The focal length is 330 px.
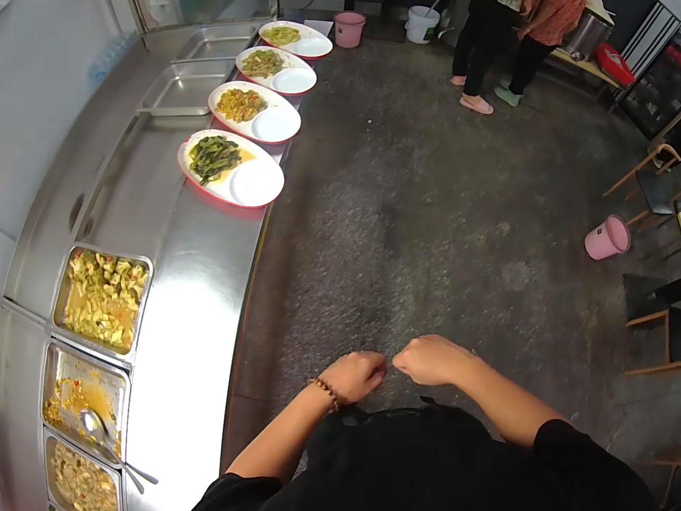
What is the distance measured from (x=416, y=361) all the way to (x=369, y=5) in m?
2.677

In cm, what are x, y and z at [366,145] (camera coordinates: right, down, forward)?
(14.9, -64.3, 182.8)

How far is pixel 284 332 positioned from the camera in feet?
4.770

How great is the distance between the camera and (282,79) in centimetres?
90.6

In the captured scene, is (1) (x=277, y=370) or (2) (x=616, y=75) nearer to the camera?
(1) (x=277, y=370)

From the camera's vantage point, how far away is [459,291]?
1.554 metres

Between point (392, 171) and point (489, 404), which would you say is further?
point (392, 171)

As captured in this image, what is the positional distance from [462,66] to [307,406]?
2302mm

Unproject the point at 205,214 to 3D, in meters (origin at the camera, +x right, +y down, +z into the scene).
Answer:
(-0.337, -0.102, 0.758)

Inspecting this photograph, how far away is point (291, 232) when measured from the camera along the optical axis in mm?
1597

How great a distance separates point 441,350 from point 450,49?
8.869 ft

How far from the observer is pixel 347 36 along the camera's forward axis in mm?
2018

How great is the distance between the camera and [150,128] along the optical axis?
0.949m

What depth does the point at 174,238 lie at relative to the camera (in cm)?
73.9

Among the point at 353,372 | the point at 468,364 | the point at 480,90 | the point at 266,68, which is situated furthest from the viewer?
the point at 480,90

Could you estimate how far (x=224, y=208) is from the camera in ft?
2.501

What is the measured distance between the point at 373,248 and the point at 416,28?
199.5cm

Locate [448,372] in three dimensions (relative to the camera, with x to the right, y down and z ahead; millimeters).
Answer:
(158, 174, 443)

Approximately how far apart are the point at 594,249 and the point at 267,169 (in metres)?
1.900

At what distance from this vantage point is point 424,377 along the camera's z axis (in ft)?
1.501

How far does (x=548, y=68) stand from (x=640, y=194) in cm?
139.5

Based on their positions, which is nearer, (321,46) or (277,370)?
(321,46)

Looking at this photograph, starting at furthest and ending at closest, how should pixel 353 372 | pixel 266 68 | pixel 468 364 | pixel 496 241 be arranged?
1. pixel 496 241
2. pixel 266 68
3. pixel 353 372
4. pixel 468 364
